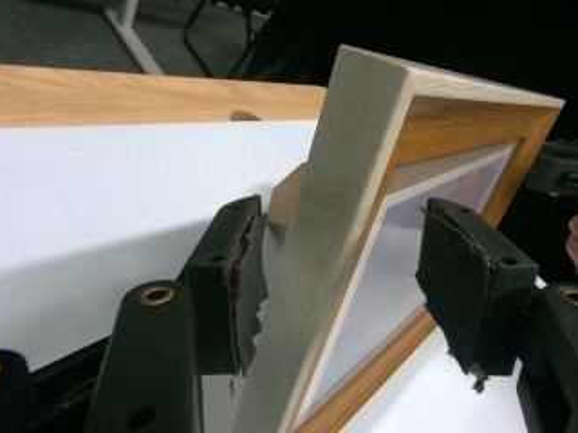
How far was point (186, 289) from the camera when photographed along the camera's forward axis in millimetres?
70

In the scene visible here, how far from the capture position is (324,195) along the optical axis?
0.087 metres

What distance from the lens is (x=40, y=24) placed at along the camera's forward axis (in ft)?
4.700

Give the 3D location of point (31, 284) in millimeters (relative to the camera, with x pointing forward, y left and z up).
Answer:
(210, 134, -35)

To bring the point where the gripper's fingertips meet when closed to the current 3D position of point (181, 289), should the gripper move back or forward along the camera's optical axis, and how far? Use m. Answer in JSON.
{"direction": "back", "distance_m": 0.041}

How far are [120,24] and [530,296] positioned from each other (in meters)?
1.879

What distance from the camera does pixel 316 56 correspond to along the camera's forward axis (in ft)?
4.875

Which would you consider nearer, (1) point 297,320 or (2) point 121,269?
(1) point 297,320

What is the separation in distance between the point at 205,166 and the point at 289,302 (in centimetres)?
26.2

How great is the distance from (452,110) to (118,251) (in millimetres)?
211

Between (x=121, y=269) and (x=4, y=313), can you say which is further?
(x=121, y=269)

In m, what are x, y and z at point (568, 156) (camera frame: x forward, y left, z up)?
(0.284, -0.211, 0.046)

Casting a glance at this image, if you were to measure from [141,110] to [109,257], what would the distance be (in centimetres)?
19.2

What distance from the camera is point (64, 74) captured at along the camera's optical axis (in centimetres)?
36.4

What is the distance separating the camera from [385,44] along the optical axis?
119.8 cm

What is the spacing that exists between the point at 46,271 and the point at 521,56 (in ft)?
3.434

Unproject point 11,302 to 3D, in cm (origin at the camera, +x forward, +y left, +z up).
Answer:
(20.0, 13.8, -4.3)

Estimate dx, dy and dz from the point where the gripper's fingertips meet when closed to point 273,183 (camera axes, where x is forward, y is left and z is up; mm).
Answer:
(262, 29, 34)

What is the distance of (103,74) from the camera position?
39.3 centimetres

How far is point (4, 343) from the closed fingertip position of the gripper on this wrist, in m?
0.174

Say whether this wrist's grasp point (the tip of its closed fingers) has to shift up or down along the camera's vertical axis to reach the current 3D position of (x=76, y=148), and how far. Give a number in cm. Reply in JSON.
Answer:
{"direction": "up", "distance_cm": 5.1}

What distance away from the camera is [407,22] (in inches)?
44.35

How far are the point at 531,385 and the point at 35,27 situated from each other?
177.3 cm

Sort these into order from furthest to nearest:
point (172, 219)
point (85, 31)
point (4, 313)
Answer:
1. point (85, 31)
2. point (172, 219)
3. point (4, 313)

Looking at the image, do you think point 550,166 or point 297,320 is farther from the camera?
point 550,166

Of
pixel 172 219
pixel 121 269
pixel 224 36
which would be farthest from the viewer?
pixel 224 36

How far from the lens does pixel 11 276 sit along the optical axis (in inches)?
8.18
